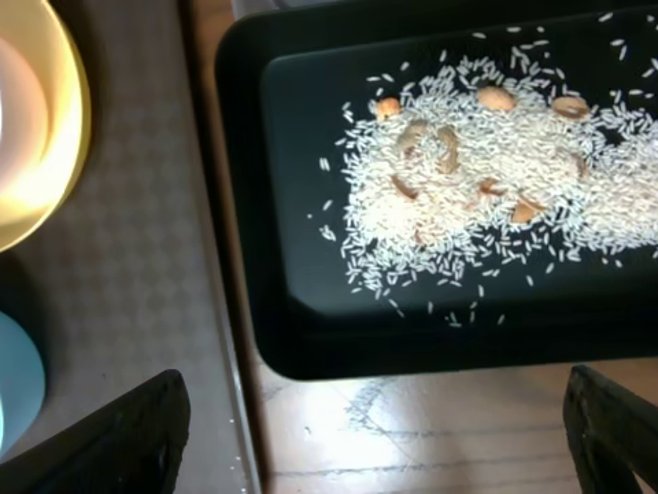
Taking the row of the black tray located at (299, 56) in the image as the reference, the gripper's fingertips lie below it.
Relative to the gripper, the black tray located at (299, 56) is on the left.
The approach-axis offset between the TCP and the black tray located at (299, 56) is 19.7 centimeters.
